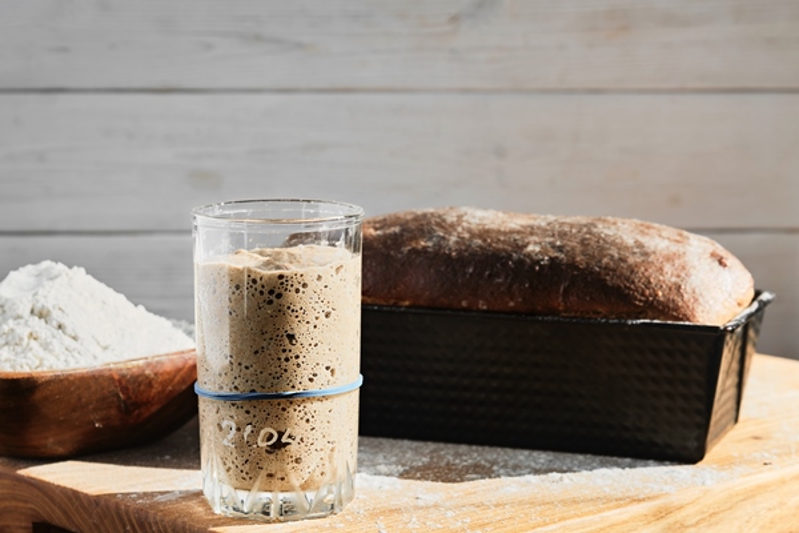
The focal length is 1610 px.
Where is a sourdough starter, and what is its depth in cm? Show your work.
Position in the image: (280, 355)
Edges: (277, 488), (282, 248)
Apparent size = √((282 - 277)² + (488 - 248)²) = 240 px
Real size ≈ 10.9 cm
Depth = focal length × real size / apparent size = 1610 × 10.9 / 240 = 73.1 cm
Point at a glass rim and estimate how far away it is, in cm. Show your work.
Position in the image: (317, 219)
Edges: (192, 211), (362, 212)
Apparent size = √((362 - 192)² + (212 - 211)²) = 170 px
Real size ≈ 8.1 cm
Depth = focal length × real size / apparent size = 1610 × 8.1 / 170 = 76.7 cm
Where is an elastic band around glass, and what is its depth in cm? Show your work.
Position in the image: (277, 393)
Edges: (197, 395), (362, 383)
Apparent size = √((362 - 197)² + (395 - 383)²) = 165 px
Real size ≈ 7.5 cm
Depth = focal length × real size / apparent size = 1610 × 7.5 / 165 = 73.2 cm
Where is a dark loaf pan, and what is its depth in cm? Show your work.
Position in the image: (557, 380)
Edges: (365, 376), (741, 384)
Apparent size = √((741 - 365)² + (384 - 376)²) = 376 px
Real size ≈ 20.1 cm
Depth = focal length × real size / apparent size = 1610 × 20.1 / 376 = 86.1 cm
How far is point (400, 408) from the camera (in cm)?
89.4
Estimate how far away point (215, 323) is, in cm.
73.9
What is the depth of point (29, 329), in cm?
83.6
